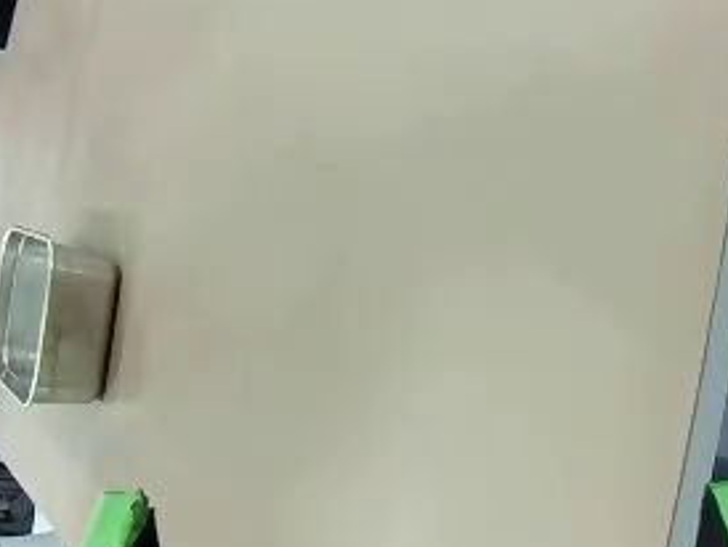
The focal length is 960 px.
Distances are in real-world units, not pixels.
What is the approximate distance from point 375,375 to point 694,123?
183mm

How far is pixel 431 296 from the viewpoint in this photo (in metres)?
0.388

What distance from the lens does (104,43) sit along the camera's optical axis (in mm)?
839

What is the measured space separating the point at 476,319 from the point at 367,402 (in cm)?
7.6

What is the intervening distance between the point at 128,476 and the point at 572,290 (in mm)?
415

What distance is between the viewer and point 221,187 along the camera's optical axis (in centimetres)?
57.1

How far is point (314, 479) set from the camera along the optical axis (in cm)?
44.2

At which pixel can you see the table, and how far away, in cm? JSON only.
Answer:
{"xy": [445, 86], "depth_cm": 39.8}

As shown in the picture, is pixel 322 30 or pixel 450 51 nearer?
pixel 450 51

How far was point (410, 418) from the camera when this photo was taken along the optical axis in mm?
388

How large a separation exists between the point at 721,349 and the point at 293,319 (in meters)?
0.248

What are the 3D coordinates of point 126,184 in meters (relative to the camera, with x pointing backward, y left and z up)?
(-0.718, 0.182, 0.067)

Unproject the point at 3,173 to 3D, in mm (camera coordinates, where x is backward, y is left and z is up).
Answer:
(-1128, 445, 121)

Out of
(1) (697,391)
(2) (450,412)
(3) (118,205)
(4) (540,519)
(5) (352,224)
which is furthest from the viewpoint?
(3) (118,205)

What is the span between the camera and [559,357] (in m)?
0.323

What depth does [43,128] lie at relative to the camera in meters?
0.978

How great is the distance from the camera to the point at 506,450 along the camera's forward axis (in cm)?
33.9

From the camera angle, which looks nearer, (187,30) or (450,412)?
(450,412)
